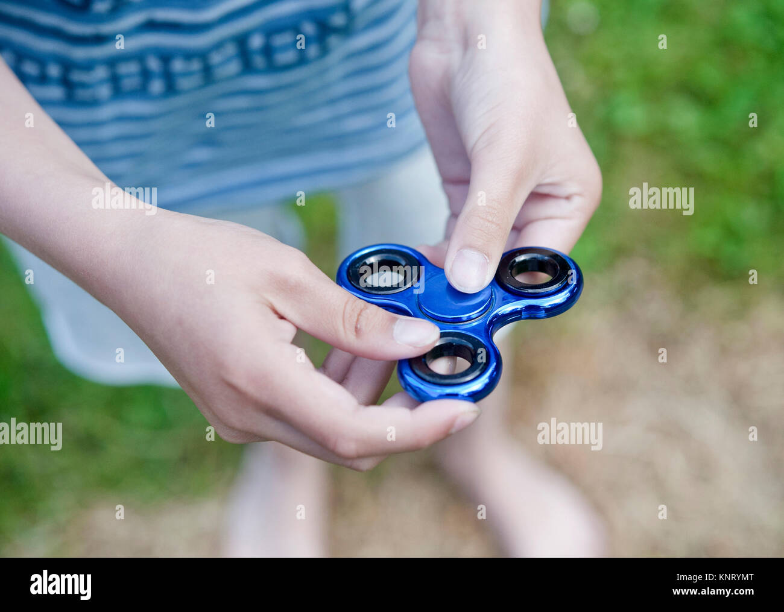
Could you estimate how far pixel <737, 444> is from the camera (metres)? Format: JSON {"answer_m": 0.494}
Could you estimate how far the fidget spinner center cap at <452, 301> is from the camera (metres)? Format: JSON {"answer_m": 0.340}
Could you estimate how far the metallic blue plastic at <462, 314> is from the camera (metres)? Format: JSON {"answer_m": 0.337}
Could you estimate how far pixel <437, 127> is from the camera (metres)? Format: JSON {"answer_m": 0.378}
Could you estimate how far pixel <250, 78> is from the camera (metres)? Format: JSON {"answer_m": 0.372}
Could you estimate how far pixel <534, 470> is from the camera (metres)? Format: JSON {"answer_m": 0.494}
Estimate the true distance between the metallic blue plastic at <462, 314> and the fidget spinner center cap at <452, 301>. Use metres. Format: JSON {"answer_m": 0.006}
